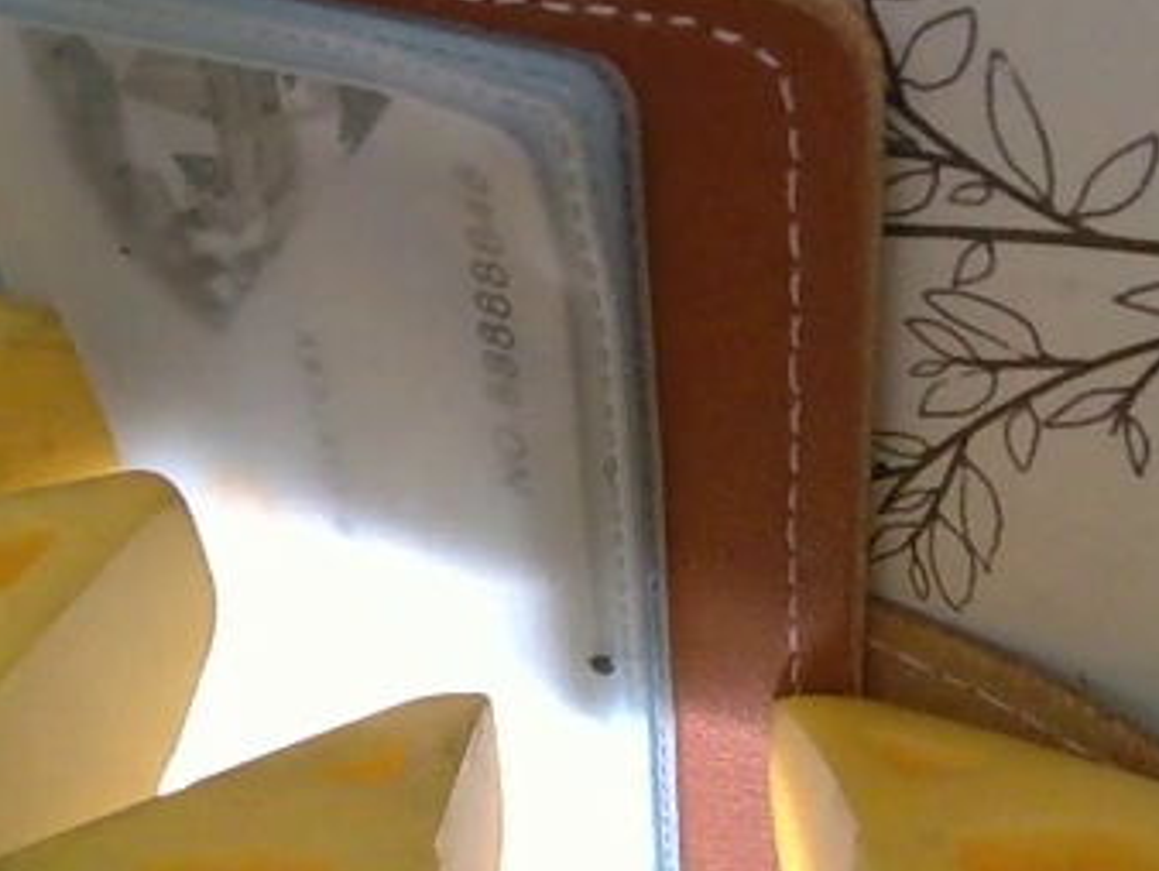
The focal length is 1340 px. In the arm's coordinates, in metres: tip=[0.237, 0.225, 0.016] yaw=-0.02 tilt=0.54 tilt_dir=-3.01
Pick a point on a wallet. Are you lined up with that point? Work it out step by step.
Wallet: pixel (735, 276)
Where the gripper would land: (665, 729)
Offset right in the image ≈ 0.003 m
Offset up in the image ≈ 0.037 m
Image right, in the arm's axes = (cos(yaw), sin(yaw)) = (cos(-0.02), sin(-0.02)) = (1.000, -0.020)
Image up, in the arm's axes = (-sin(yaw), cos(yaw)) = (0.020, 1.000)
Move = offset right × image right + offset up × image up = 0.003 × (1.000, -0.020) + 0.037 × (0.020, 1.000) = (0.004, 0.037) m
New position = tip + move = (0.237, 0.225) + (0.004, 0.037) = (0.241, 0.262) m
Length of the move = √(0.004² + 0.037²) = 0.037 m
Lined up (within 0.02 m)? 0.037 ≥ 0.02, so no
